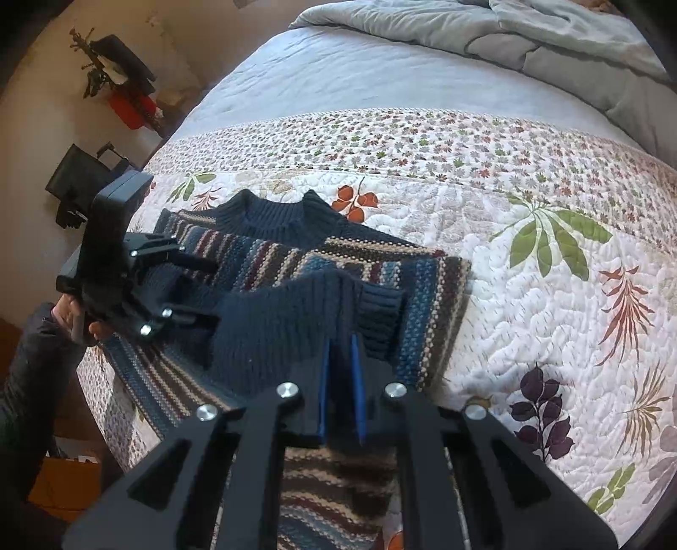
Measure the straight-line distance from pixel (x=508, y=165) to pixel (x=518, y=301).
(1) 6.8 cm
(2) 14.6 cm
2

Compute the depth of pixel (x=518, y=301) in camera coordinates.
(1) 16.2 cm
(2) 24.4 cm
1

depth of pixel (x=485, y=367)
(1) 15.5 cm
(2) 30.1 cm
1

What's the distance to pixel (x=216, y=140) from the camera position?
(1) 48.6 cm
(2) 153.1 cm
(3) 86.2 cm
1

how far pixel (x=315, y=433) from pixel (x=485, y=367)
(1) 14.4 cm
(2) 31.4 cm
1

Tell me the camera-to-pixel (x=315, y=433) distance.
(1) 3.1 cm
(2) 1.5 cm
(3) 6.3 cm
3

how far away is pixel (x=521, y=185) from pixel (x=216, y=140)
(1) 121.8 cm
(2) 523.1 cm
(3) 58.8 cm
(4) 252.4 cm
3

